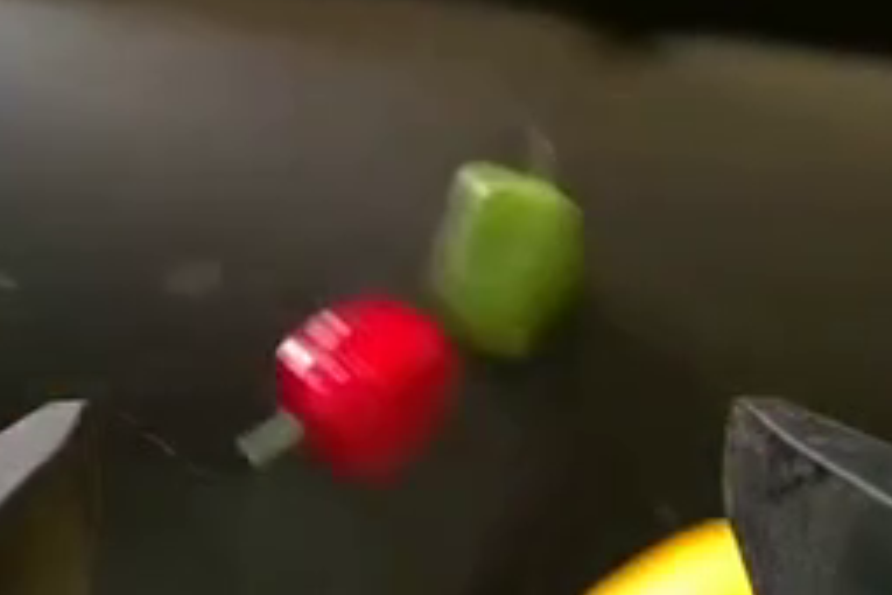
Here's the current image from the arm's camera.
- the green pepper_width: 0.033 metres
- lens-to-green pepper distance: 0.233 metres
